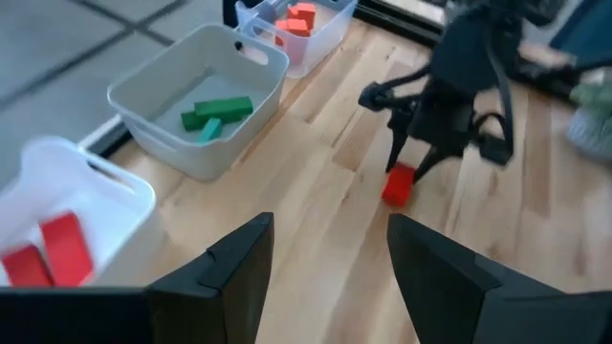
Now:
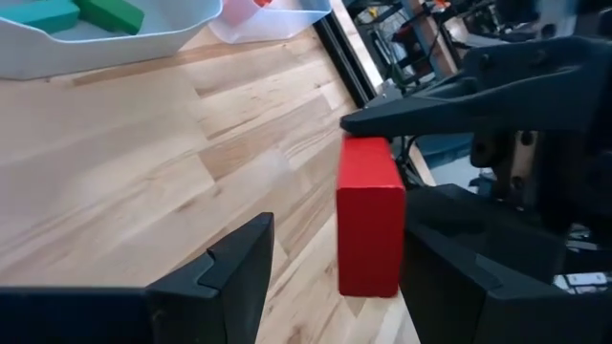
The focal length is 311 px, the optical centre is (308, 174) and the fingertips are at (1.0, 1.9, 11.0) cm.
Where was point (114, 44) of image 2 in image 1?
[247, 125]
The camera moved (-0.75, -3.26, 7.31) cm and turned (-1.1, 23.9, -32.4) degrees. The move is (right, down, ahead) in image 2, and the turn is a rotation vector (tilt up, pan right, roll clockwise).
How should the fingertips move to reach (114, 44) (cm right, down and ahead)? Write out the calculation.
In image 1: (247, 125)
Lens distortion: small, but there's too little parallax to triangulate reliably
Estimated depth: about 25.3 cm
Right of the camera: about -16.0 cm
Down from the camera: about -10.8 cm
Offset = (right, down, depth) - fingertips = (-16.0, -10.8, 25.3) - (1.0, 1.9, 11.0) = (-17.0, -12.7, 14.3) cm
Would the fingertips close on that exact spot? no
